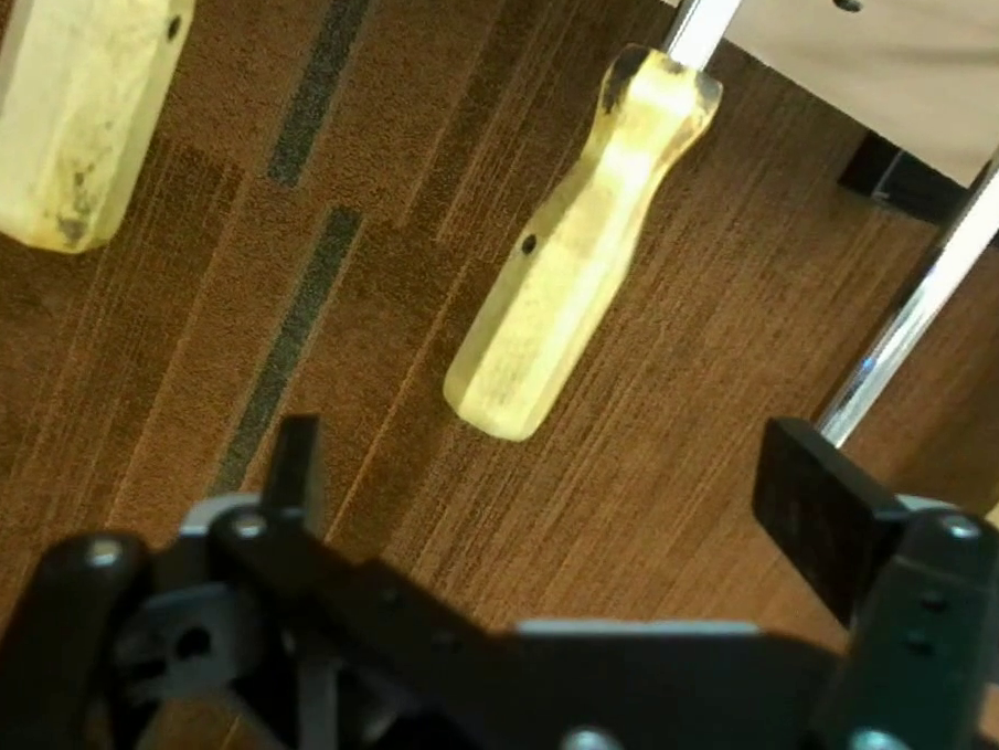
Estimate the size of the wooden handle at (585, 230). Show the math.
Actual size: about 12.2 cm
Edge pixels: (478, 428), (677, 63)
Size in pixels = sqrt((677 - 478)^2 + (428 - 63)^2) = 416 px
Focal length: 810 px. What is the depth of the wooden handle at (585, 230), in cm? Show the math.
Distance from the camera = focal length * actual size / size in pixels = 810 * 12.2 / 416 = 23.8 cm
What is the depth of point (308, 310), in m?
1.092
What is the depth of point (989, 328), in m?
1.381
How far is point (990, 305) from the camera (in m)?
1.362
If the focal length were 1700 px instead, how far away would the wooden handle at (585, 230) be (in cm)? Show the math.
Distance from the camera = focal length * actual size / size in pixels = 1700 * 12.2 / 416 = 49.9 cm
